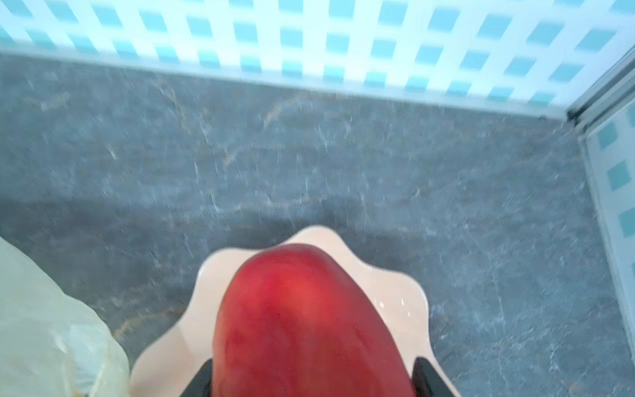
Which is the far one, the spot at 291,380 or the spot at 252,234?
the spot at 252,234
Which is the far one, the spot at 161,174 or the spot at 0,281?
the spot at 161,174
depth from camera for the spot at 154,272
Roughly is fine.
about 357 millimetres
